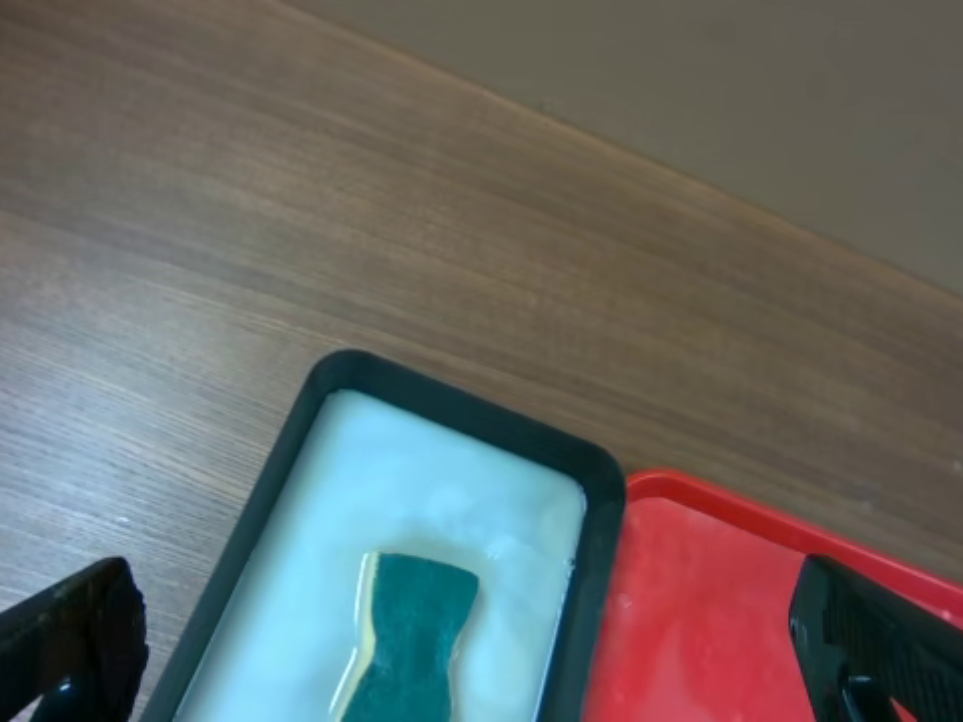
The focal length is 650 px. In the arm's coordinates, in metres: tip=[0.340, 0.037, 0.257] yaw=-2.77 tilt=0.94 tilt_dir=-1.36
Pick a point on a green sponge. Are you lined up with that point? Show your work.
Green sponge: pixel (416, 590)
Where the gripper would land if lowered vertically: (347, 661)
Gap right in the image ≈ 0.030 m
Gap up in the image ≈ 0.032 m
Image right, in the arm's axes = (cos(yaw), sin(yaw)) = (cos(-2.77), sin(-2.77)) = (-0.932, -0.363)
Image up, in the arm's axes = (-sin(yaw), cos(yaw)) = (0.363, -0.932)
Move = gap right × image right + gap up × image up = 0.030 × (-0.932, -0.363) + 0.032 × (0.363, -0.932) = (-0.016, -0.041) m
Target = tip + move = (0.340, 0.037) + (-0.016, -0.041) = (0.324, -0.004) m
Length of the move = √((-0.016)² + (-0.041)²) = 0.044 m
Lined up (within 0.02 m)? 0.044 ≥ 0.02, so no
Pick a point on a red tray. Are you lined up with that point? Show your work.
Red tray: pixel (697, 662)
Where the gripper would land if lowered vertically: (347, 661)
Gap right in the image ≈ 0.196 m
Gap up in the image ≈ 0.003 m
Image right, in the arm's axes = (cos(yaw), sin(yaw)) = (cos(-2.77), sin(-2.77)) = (-0.932, -0.363)
Image up, in the arm's axes = (-sin(yaw), cos(yaw)) = (0.363, -0.932)
Move = gap right × image right + gap up × image up = 0.196 × (-0.932, -0.363) + 0.003 × (0.363, -0.932) = (-0.182, -0.074) m
Target = tip + move = (0.340, 0.037) + (-0.182, -0.074) = (0.158, -0.037) m
Length of the move = √((-0.182)² + (-0.074)²) = 0.196 m
Lined up (within 0.02 m)? 0.196 ≥ 0.02, so no
